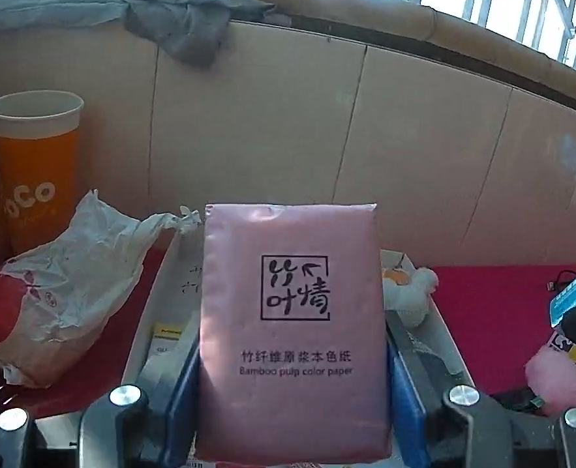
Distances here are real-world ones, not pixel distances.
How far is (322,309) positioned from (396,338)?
22 millimetres

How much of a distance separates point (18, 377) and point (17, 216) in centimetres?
14.9

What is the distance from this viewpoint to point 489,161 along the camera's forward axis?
44.8 centimetres

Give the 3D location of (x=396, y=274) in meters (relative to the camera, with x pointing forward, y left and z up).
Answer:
(0.363, -0.101, -0.038)

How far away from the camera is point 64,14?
0.287m

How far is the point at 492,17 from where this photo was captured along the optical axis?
568mm

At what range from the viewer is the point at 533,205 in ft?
1.636

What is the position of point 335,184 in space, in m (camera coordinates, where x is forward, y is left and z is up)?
(0.429, -0.051, 0.053)

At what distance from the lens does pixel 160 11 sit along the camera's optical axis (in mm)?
307

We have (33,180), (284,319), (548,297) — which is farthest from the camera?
(548,297)

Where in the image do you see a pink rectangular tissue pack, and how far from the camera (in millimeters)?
[289, 326], 98 millimeters

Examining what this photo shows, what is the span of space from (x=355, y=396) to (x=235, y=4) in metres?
0.348

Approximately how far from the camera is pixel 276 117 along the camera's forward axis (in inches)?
14.97

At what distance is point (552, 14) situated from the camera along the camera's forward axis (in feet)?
1.897

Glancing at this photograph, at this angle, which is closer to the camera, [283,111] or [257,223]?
[257,223]

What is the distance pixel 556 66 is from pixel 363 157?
342mm

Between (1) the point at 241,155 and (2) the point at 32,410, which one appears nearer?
(2) the point at 32,410

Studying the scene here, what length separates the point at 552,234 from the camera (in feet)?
1.760
